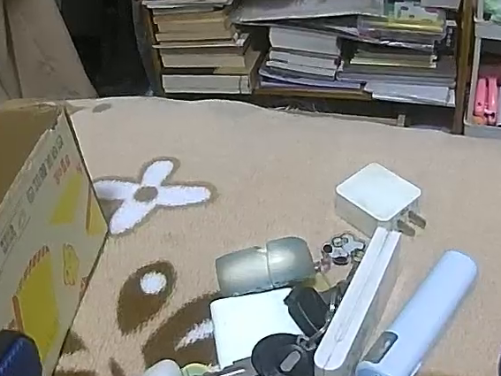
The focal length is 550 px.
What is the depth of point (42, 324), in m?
0.29
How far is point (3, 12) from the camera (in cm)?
103.1
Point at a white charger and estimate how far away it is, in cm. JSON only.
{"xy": [375, 196], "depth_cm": 38.6}
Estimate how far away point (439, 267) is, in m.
0.33
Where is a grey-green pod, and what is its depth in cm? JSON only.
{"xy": [264, 267], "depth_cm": 31.1}
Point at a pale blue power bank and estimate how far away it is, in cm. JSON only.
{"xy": [419, 320], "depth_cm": 29.6}
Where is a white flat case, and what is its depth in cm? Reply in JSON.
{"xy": [357, 320], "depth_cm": 27.1}
